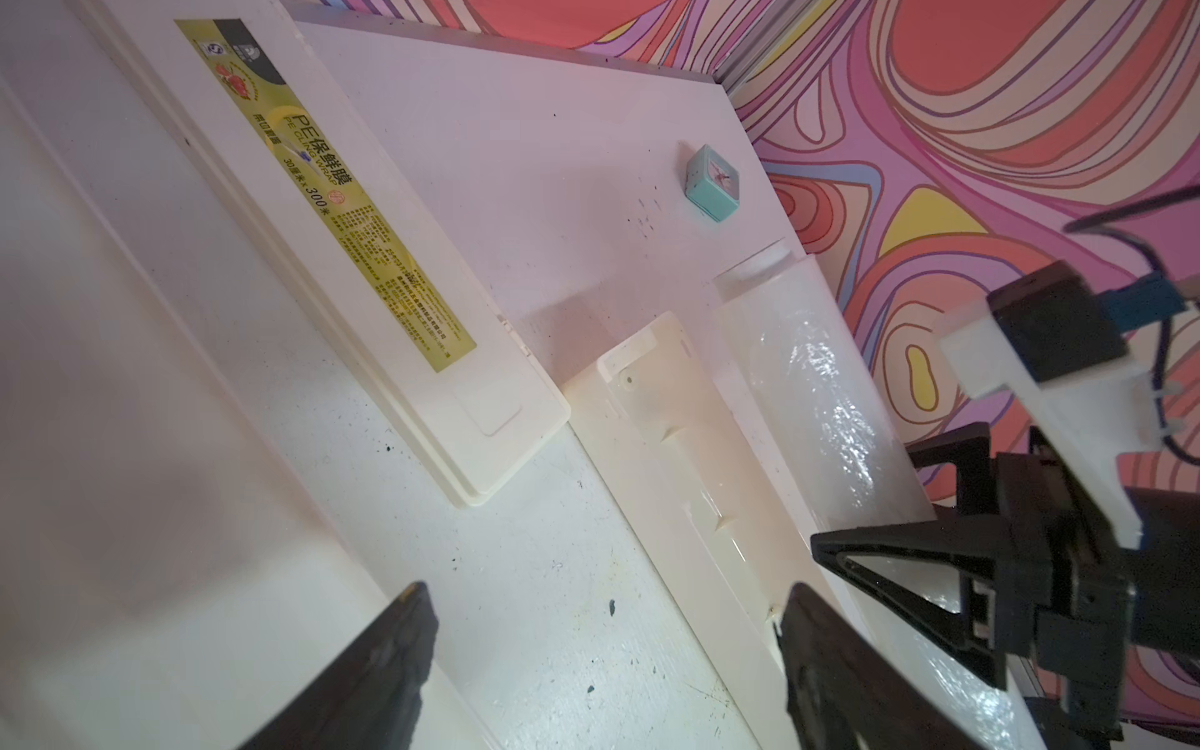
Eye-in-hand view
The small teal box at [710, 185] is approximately 7.3 cm in width.
